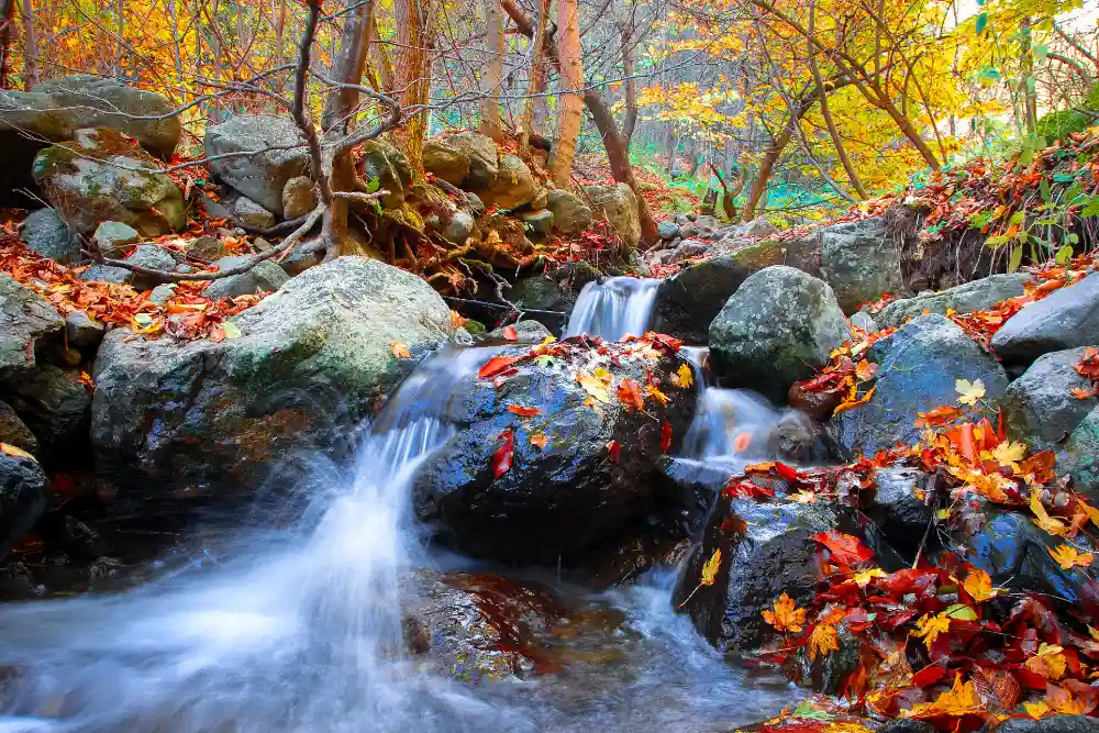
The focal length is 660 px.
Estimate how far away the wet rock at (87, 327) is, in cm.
469.1
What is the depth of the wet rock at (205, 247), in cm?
653.5
